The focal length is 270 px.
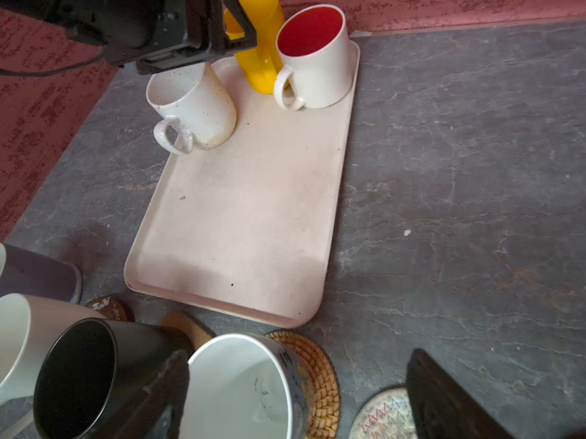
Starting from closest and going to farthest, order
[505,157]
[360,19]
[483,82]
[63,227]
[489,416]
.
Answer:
[489,416] < [505,157] < [483,82] < [360,19] < [63,227]

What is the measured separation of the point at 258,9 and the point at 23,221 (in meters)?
0.541

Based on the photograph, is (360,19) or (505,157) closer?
(505,157)

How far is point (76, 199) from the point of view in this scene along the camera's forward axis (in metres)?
0.469

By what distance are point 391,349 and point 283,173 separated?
8.70 inches

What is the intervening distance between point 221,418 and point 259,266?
0.139m

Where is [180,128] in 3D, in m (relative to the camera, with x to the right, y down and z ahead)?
(-0.144, -0.110, 0.342)

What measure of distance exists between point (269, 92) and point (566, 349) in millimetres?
416

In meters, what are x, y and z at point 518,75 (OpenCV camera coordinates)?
(0.256, -0.153, 0.301)

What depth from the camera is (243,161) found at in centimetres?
37.8

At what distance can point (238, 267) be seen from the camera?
1.039ft

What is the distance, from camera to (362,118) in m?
0.345

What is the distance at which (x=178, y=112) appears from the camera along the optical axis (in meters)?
0.326

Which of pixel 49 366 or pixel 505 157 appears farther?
pixel 505 157

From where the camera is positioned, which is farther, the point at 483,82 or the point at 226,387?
the point at 483,82

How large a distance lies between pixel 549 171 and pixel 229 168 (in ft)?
1.179

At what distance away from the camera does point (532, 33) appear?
314mm

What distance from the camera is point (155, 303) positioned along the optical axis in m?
0.338

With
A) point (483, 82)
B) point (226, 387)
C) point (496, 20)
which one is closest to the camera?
point (226, 387)

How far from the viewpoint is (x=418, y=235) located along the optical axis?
27.0cm

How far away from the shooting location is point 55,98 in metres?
0.564

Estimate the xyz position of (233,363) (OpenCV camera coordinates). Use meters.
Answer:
(-0.046, 0.105, 0.210)

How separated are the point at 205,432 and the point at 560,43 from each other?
49.8 centimetres
